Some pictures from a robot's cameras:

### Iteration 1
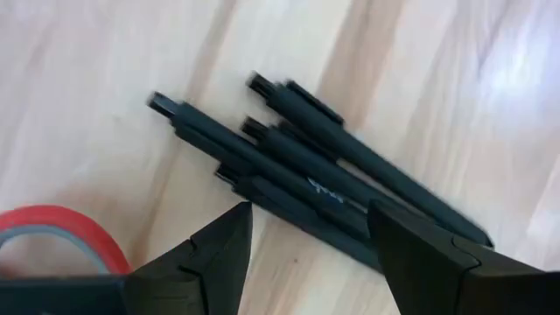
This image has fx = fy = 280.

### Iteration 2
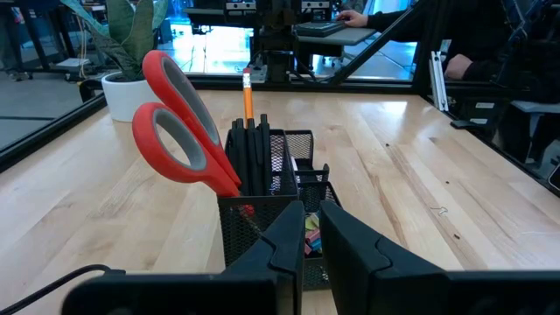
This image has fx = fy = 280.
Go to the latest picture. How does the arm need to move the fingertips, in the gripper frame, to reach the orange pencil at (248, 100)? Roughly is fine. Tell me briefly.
Travel 4 centimetres to the left, 2 centimetres up and 18 centimetres forward.

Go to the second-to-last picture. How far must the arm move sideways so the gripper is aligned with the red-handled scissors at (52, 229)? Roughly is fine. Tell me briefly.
Around 9 centimetres to the left.

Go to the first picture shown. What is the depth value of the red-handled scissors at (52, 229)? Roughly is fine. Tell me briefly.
9 centimetres or so.

